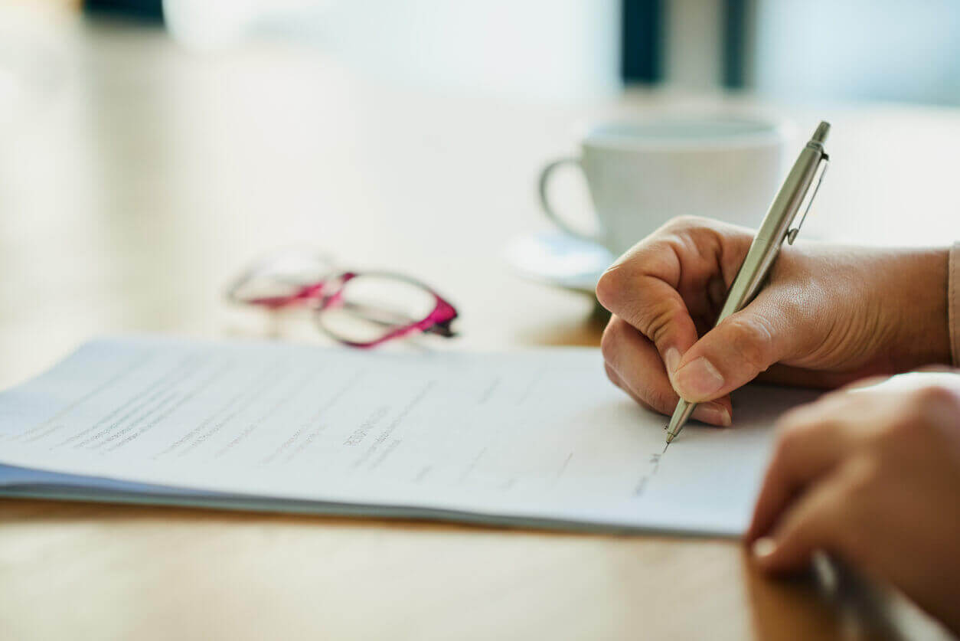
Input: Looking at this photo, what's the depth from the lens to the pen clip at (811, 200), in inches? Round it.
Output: About 21 in
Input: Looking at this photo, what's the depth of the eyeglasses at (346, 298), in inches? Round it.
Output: About 27 in
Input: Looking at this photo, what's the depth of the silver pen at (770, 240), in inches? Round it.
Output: About 20 in
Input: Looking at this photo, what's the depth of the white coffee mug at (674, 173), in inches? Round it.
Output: About 25 in
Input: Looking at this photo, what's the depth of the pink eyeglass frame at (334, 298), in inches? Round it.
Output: About 26 in
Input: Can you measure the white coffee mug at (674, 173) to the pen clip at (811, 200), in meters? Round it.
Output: About 0.12 m
